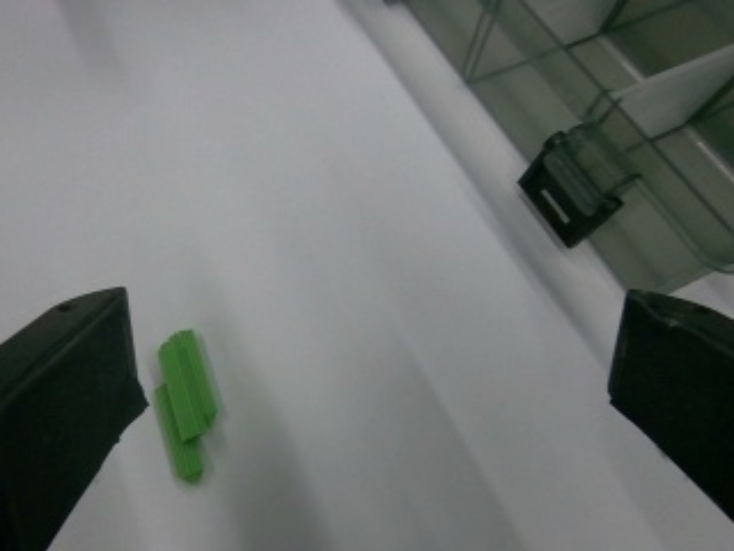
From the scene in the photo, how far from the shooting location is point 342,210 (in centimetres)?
15.8

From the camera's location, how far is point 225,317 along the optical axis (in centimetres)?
14.1

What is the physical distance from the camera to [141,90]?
16.8 centimetres

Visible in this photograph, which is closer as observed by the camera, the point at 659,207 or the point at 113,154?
the point at 659,207

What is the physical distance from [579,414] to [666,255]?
0.048 meters

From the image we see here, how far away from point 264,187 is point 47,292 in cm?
7.2

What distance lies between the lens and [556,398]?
14.2 centimetres

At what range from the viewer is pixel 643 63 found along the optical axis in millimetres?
190

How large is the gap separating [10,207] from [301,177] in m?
0.091

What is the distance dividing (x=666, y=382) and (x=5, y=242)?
0.557ft

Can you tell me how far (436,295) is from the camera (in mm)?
150

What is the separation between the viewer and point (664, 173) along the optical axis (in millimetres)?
125

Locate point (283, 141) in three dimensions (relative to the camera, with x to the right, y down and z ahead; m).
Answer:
(-0.028, -0.045, 0.166)

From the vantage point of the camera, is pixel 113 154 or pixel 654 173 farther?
pixel 113 154

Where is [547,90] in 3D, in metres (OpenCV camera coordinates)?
(0.051, -0.053, 0.147)

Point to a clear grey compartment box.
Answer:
(670, 148)

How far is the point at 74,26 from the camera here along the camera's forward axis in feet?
0.581

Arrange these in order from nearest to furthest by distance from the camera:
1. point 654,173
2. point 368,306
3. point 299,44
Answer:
point 654,173
point 368,306
point 299,44
